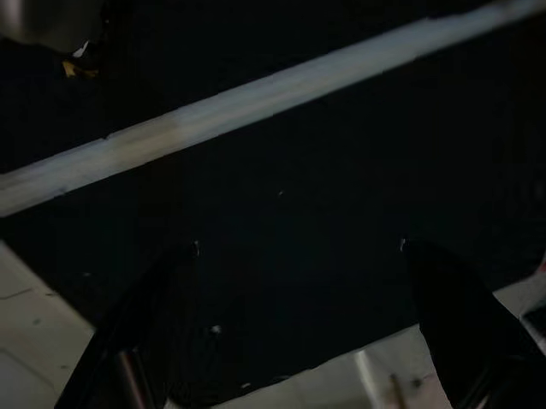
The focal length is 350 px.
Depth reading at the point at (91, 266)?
46.2 cm

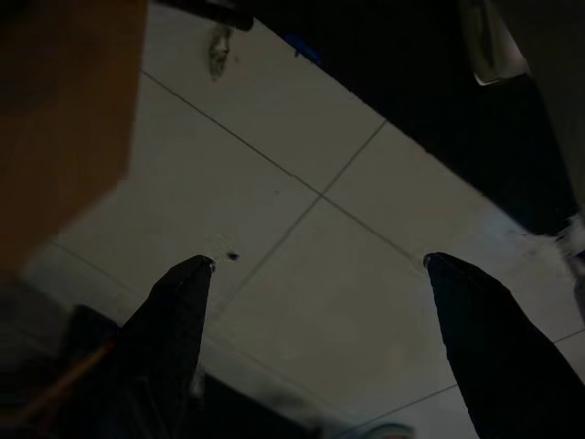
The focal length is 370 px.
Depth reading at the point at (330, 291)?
82.8 cm

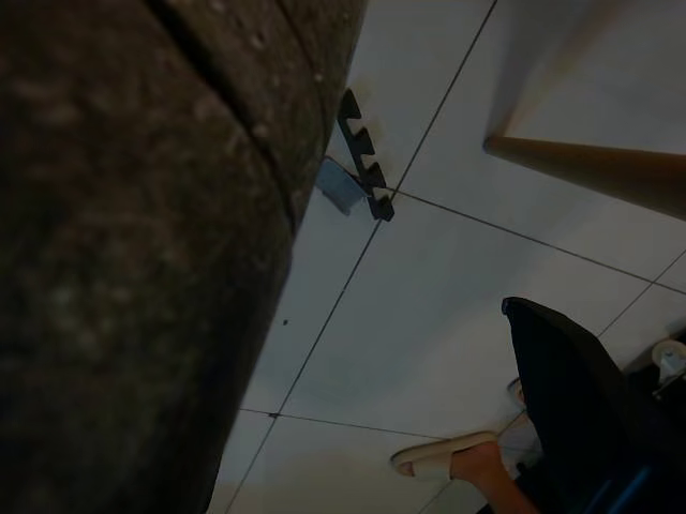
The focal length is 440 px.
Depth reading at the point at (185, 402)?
8.3 cm

